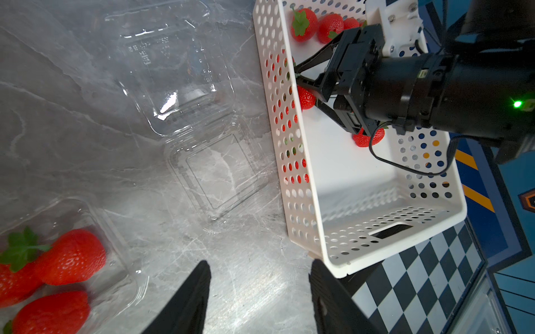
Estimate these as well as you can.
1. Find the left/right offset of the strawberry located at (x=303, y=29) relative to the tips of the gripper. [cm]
Right: 6.1 centimetres.
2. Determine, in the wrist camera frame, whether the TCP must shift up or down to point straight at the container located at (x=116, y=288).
Down.
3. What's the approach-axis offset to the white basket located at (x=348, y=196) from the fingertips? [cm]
About 17.8 centimetres.
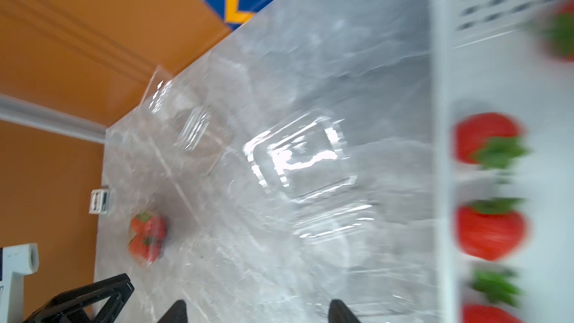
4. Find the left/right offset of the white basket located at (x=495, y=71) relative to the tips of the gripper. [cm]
Right: 19.5 centimetres.
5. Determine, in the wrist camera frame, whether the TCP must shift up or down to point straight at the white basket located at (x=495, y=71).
Up.
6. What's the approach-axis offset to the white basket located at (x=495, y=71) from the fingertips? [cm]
About 14.1 centimetres.
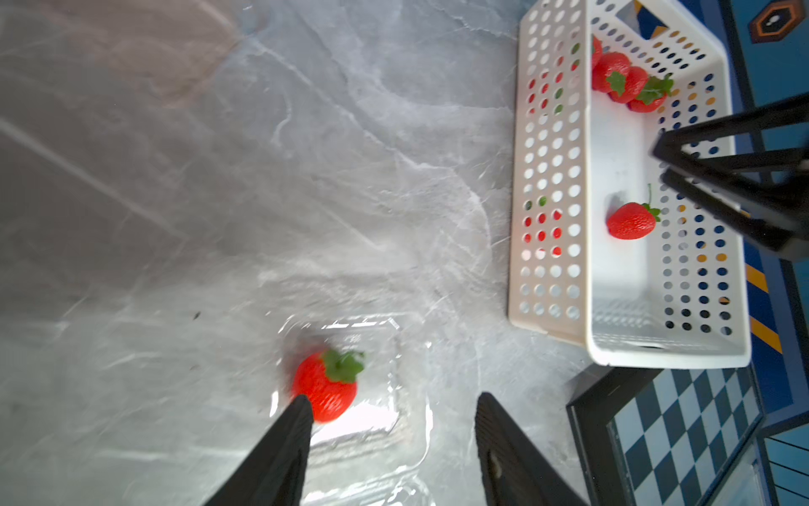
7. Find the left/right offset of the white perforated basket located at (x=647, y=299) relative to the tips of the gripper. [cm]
Right: 32.4 centimetres.
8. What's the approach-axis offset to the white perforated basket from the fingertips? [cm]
About 23.6 centimetres.
